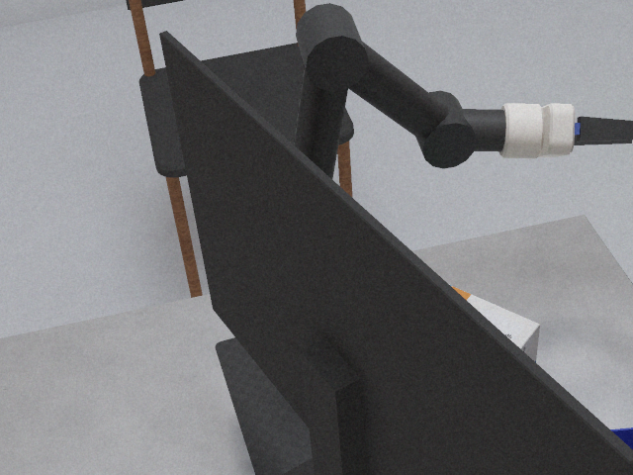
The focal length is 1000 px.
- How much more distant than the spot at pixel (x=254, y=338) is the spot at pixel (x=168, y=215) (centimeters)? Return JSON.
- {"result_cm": 168.1}
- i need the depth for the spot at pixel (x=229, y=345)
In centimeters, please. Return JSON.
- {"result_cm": 123.8}
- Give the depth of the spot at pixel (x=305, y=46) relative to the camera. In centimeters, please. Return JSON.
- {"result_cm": 100.6}
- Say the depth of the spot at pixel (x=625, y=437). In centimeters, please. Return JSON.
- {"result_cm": 103.8}
